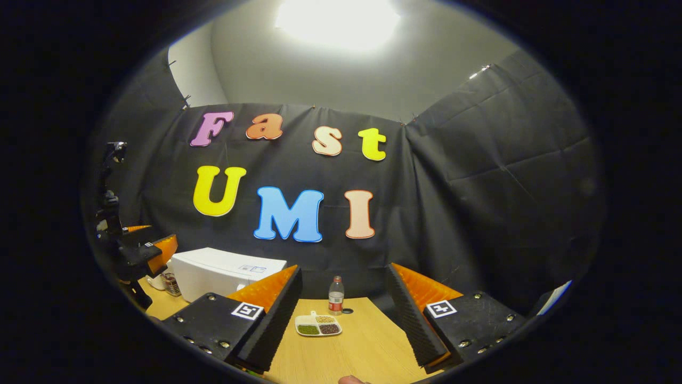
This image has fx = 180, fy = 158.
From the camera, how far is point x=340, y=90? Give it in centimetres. I'd estimate 189.3 cm.
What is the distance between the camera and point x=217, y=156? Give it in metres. Around 0.774 m.
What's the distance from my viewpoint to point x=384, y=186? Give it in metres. Looks like 0.990 m.
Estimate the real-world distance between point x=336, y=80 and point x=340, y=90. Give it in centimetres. Estimated: 19.7 cm.
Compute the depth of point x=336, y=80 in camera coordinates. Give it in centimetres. Approximately 171.5 cm.
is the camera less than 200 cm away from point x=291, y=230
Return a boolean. true
